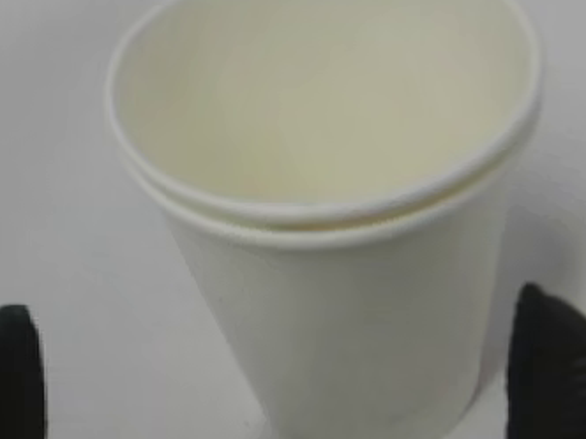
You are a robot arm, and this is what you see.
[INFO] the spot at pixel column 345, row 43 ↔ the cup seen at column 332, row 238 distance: 59 mm.
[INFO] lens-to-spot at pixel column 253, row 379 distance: 184 mm.
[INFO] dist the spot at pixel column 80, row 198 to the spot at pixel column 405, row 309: 151 mm.
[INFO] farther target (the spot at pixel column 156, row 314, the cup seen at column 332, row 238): The spot at pixel column 156, row 314.
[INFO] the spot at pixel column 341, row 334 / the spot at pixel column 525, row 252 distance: 94 mm.
